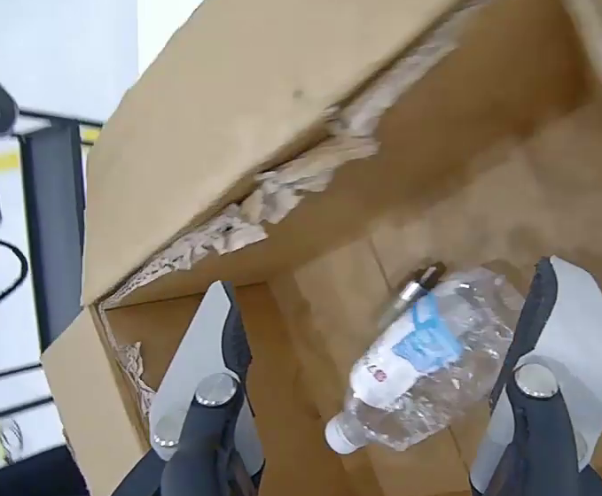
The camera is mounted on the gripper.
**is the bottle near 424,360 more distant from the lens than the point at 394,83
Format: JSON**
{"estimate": true}

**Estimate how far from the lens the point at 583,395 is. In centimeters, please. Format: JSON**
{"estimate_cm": 7.3}

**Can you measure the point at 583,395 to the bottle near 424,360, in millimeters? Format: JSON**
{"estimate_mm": 186}

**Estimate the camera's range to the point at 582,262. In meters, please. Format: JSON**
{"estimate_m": 0.244}

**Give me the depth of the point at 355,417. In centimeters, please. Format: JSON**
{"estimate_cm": 31.1}

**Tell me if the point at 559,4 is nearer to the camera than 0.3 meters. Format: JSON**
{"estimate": true}

